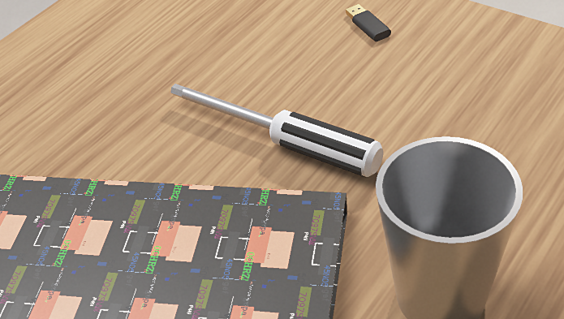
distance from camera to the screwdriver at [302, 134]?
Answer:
approximately 50 cm
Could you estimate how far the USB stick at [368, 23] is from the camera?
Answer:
approximately 60 cm
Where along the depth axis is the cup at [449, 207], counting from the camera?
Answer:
approximately 42 cm
